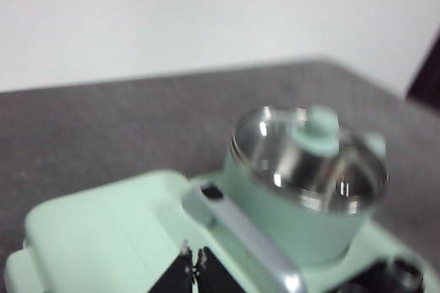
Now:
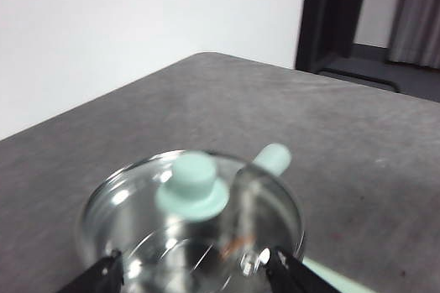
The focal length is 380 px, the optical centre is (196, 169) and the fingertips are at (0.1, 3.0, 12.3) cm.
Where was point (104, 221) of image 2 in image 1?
[247, 137]
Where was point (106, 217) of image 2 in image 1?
[248, 135]
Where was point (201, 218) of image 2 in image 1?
[317, 152]
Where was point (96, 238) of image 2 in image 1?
[240, 144]
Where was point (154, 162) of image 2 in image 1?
[291, 111]
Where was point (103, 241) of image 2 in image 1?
[244, 150]
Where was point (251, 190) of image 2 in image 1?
[348, 157]
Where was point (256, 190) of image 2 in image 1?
[352, 158]
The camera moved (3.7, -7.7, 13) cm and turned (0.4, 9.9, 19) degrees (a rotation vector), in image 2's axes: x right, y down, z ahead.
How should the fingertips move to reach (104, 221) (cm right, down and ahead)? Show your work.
Match in image 1: (247, 137)
Lens distortion: small
Without the rotation = (247, 137) rotated by (-0.4, -9.9, -19) degrees = (170, 136)
Shift in y = 136 - 221 = -85 px
Pixels from centre = 136 - 169 = -33 px
Depth = (focal length × move down - pixels from centre × move ahead) / shift = (380 × (-7.7) - (-33) × 13) / (-85) = (-2926 - (-429)) / (-85) = -2497 / (-85) = 29.4 cm
Right of the camera = (x - centre x) × depth / focal length = (104 - 196) × 29.4 / 380 = -7.1 cm
Down from the camera = (y - centre y) × depth / focal length = (221 - 169) × 29.4 / 380 = 4.0 cm
Offset = (right, down, depth) - fingertips = (-7.1, 4.0, 29.4) - (0.1, 3.0, 12.3) = (-7.2, 1.0, 17.1) cm
Is that point where the fingertips would close? no
